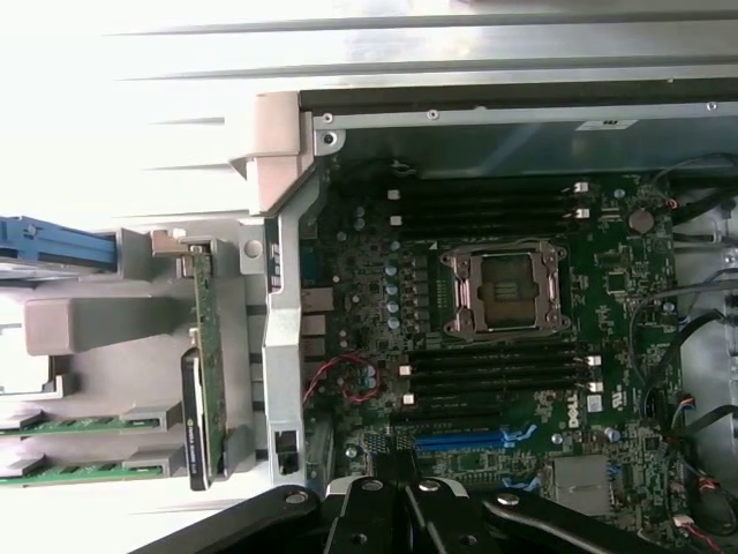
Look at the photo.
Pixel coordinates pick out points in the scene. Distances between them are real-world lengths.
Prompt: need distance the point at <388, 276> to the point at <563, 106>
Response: About 0.182 m, straight-line.

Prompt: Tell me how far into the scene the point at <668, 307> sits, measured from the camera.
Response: Looks like 0.364 m.

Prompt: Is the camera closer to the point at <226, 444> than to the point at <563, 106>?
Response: no

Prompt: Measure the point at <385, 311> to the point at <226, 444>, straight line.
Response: My estimate is 0.155 m.

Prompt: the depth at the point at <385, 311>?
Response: Depth: 0.360 m.

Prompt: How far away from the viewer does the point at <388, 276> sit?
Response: 0.360 m or so.

